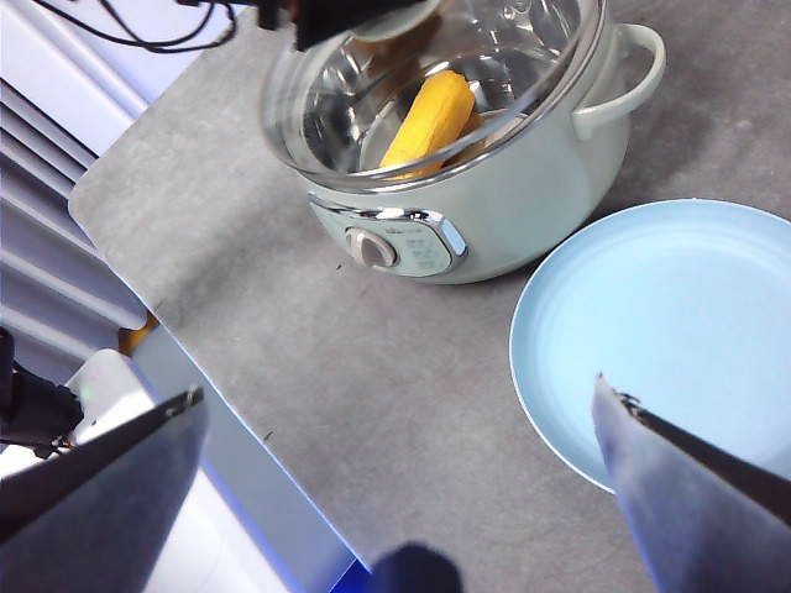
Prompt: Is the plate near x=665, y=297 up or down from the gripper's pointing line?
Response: down

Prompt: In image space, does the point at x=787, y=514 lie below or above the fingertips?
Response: below

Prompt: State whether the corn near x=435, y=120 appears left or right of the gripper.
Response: right

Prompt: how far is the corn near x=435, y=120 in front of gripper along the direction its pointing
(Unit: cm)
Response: 32.1

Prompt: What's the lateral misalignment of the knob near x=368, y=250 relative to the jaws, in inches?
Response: left 0.9

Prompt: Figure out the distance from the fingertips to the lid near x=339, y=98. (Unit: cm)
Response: 37.5

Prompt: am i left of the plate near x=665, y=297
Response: yes

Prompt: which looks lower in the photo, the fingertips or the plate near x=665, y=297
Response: the fingertips

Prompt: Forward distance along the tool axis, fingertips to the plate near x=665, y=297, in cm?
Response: 22.6

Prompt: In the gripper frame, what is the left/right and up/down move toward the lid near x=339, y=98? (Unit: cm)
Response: left 5.3, then up 5.7

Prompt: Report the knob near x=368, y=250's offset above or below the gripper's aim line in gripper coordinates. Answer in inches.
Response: down 1.4

